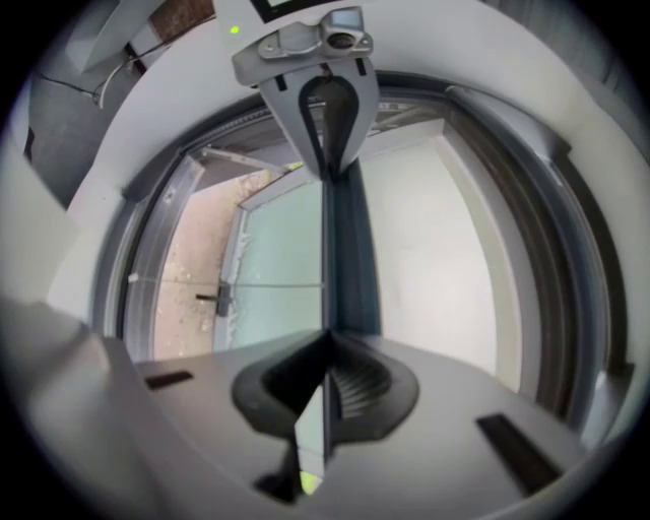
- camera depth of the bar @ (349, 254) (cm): 12.6
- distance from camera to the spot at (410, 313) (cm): 23.4
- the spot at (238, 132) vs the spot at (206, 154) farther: spot at (206, 154)
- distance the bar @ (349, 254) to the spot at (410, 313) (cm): 19.2
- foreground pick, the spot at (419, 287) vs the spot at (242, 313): spot at (419, 287)
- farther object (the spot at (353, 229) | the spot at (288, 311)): spot at (288, 311)
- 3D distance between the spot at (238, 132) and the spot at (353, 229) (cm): 43.8
